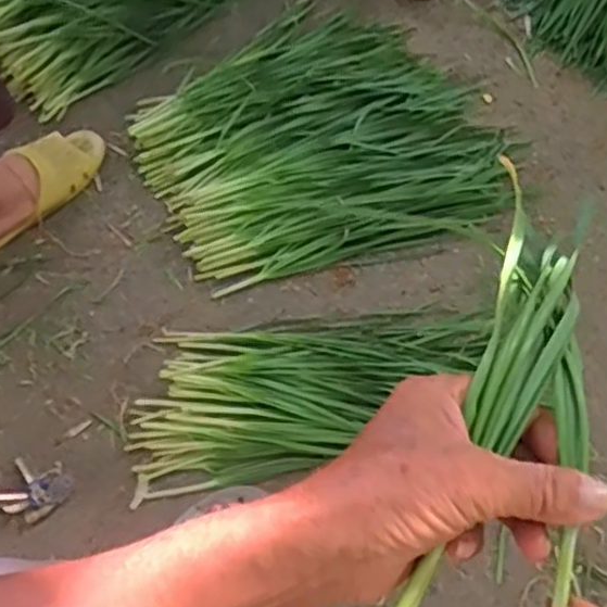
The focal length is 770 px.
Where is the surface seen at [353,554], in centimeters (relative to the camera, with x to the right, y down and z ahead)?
(2.0, 10.0, 30.3)

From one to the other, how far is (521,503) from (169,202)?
838 mm

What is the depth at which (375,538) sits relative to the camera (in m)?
0.301

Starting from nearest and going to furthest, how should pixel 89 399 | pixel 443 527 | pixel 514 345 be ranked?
pixel 443 527
pixel 514 345
pixel 89 399

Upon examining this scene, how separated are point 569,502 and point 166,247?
0.793 metres

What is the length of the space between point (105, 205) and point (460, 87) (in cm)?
56.1

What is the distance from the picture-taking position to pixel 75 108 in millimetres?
1180

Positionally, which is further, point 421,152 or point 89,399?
point 421,152

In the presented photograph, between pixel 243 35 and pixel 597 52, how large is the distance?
55.2 cm

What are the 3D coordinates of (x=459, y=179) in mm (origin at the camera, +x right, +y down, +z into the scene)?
(220, -174, 1073)

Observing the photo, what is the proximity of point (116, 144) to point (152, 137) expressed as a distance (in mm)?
71

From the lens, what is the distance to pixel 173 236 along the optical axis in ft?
3.406

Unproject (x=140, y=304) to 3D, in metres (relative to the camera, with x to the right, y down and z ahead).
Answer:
(-0.211, 0.002, 1.003)

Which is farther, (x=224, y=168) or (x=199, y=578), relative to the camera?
(x=224, y=168)

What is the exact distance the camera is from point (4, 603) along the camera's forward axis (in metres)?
0.308

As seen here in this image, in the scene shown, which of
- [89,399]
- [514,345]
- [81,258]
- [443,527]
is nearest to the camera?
[443,527]

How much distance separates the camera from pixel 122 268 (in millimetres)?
1032

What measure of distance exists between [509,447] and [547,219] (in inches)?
30.41

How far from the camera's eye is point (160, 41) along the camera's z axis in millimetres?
1219

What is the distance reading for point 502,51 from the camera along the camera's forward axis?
121.3 centimetres

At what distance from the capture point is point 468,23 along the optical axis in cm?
124.3

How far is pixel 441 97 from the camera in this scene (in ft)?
3.823

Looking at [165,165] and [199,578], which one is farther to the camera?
[165,165]
